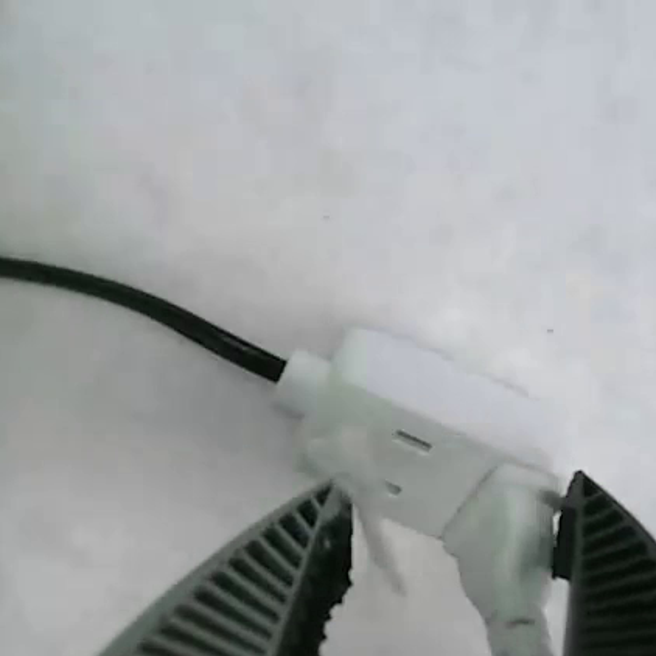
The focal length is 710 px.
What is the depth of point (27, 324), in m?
0.131
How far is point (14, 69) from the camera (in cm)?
10.7
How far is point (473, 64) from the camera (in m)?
0.105
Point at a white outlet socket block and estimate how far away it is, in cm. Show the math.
Position in the image: (442, 423)
Endpoints: (283, 373), (489, 471)
Span in the image = sqrt((489 - 283)^2 + (471 - 373)^2) = 228 px
Actual span: about 4.5 cm
Depth = focal length * actual span / span in the image = 710 * 4.5 / 228 = 14.0 cm
